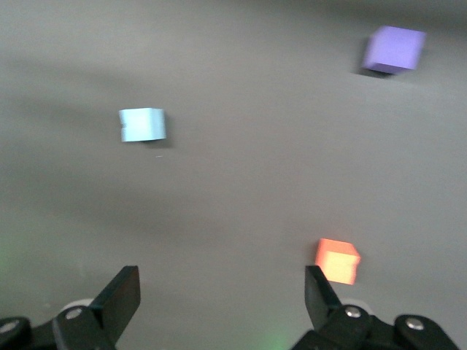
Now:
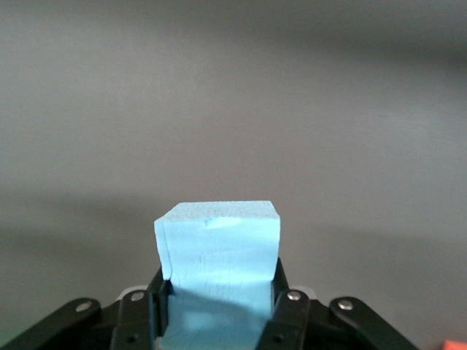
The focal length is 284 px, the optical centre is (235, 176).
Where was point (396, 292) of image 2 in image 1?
[287, 199]
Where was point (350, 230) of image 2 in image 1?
[252, 147]
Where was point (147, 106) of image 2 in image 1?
[97, 41]
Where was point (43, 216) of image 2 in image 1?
[17, 130]
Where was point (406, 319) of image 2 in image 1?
[294, 220]
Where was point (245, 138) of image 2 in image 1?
[172, 70]
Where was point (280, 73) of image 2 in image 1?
[200, 16]
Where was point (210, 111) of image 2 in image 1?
[146, 47]
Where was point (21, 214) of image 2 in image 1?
[0, 128]
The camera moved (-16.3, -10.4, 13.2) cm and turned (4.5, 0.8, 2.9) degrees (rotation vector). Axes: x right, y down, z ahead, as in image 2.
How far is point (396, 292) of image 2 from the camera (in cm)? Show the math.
In image 1: (287, 199)
Lens distortion: small
With the camera's turn undone = (287, 199) rotated by (-4.5, -0.8, -2.9) degrees = (285, 219)
Parallax in x = 285 - 396 = -111 px
Pixels from centre = 285 - 235 = 50 px
Depth = (focal length * move right - pixels from centre * move ahead) / parallax = (284 * (-16.3) - 50 * 13.2) / (-111) = (-4629.2 - 660) / (-111) = -5289.2 / (-111) = 47.7 cm
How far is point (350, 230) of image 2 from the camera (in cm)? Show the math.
In image 1: (252, 147)
Lens distortion: small
With the camera's turn undone = (252, 147) rotated by (-4.5, -0.8, -2.9) degrees = (247, 169)
Parallax in x = 247 - 350 = -103 px
Pixels from centre = 247 - 235 = 12 px
Depth = (focal length * move right - pixels from centre * move ahead) / parallax = (284 * (-16.3) - 12 * 13.2) / (-103) = (-4629.2 - 158.4) / (-103) = -4787.6 / (-103) = 46.5 cm
